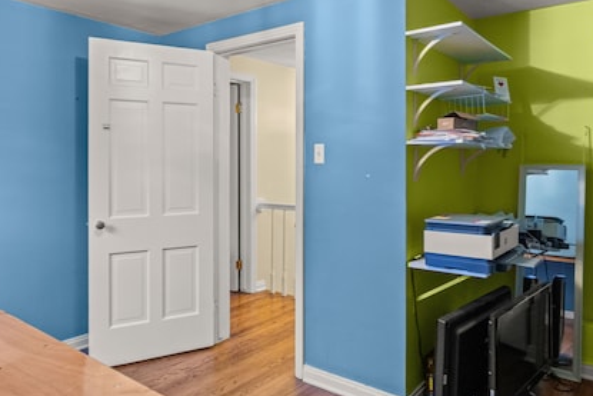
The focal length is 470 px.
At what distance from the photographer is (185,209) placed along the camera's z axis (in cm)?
330

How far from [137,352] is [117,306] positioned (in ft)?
1.09

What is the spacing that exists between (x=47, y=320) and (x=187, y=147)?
145 cm

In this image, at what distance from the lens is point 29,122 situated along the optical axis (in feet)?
10.2

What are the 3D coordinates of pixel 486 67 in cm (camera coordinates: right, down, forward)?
(131, -89, 314)

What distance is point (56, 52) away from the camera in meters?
3.20

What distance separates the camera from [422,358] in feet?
8.43

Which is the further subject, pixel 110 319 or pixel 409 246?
pixel 110 319

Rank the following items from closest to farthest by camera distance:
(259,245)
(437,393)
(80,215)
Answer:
(437,393), (80,215), (259,245)

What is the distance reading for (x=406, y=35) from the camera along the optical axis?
2.37 meters

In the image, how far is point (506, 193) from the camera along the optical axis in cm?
312

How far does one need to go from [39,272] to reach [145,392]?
2.50 metres

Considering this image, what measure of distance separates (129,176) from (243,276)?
80.7 inches

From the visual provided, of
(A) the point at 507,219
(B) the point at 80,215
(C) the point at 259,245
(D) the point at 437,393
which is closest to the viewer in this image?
(D) the point at 437,393

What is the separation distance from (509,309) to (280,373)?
1.46 meters

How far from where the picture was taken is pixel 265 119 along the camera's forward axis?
493 centimetres

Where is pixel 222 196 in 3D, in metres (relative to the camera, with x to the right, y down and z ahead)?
(-0.53, -0.01, 3.48)

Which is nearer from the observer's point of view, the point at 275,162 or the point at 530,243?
the point at 530,243

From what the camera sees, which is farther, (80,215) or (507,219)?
(80,215)

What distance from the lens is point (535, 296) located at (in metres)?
2.40

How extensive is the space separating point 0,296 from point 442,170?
279cm

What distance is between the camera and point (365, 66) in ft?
8.31

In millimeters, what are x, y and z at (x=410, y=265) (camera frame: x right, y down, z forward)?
(593, 346, 2398)
